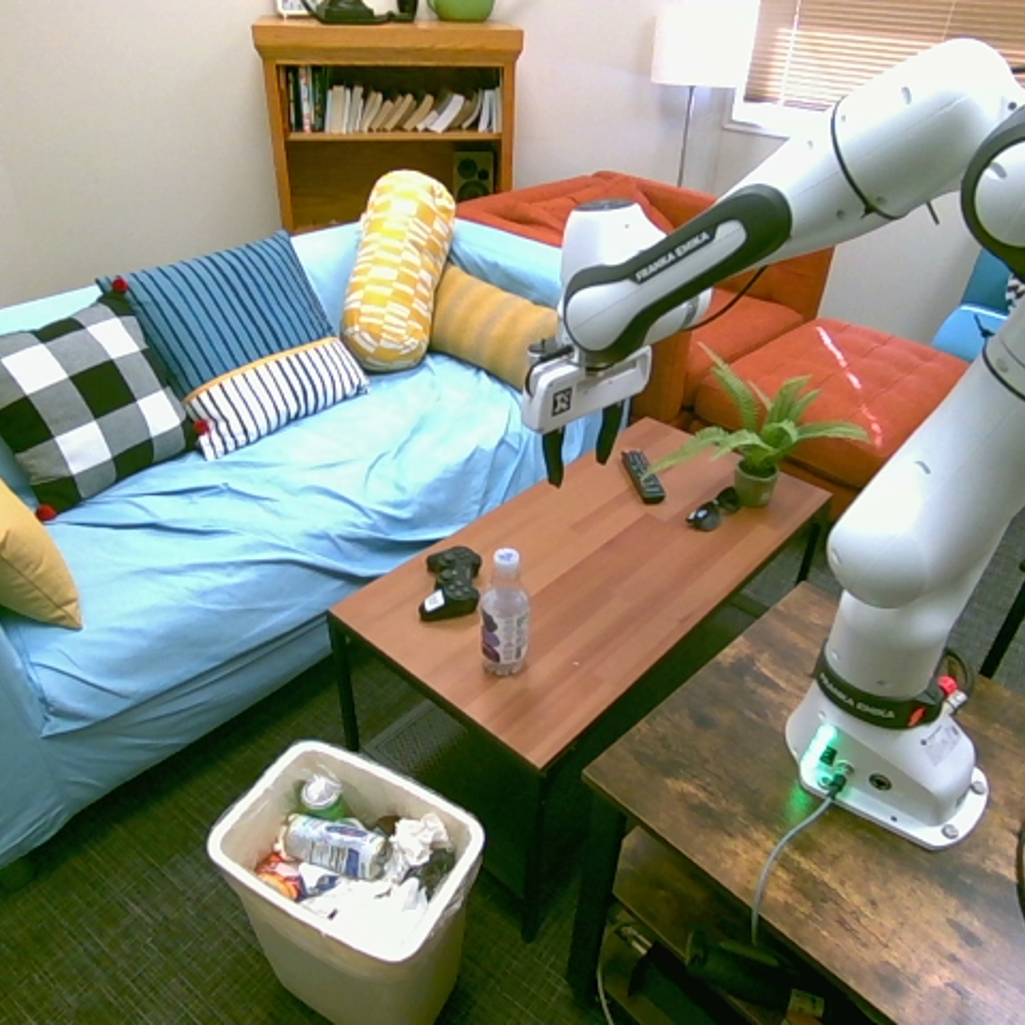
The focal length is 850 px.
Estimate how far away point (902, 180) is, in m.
0.67
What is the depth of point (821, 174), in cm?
69.8
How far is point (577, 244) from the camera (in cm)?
92.4
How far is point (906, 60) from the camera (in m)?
0.65
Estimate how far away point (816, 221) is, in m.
0.71
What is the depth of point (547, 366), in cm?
98.6
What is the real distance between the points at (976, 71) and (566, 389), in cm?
50.5
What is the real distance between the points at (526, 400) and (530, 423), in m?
0.03
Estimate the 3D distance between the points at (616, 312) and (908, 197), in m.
0.26
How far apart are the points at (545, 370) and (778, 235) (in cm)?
33.0
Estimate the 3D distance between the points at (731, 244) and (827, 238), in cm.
8.0
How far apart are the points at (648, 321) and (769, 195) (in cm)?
15.6
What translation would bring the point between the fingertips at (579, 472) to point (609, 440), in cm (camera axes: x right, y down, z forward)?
3.9, -4.2, -0.7
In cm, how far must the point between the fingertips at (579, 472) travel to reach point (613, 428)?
7.4
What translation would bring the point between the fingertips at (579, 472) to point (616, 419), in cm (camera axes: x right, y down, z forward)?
4.5, -6.9, -2.0
